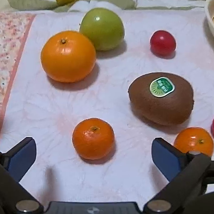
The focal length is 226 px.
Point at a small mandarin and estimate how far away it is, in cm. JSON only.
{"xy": [93, 138], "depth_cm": 17.8}
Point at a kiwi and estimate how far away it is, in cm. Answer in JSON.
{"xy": [161, 97], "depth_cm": 18.8}
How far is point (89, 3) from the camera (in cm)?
60.7
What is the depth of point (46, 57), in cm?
22.8
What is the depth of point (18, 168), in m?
0.108
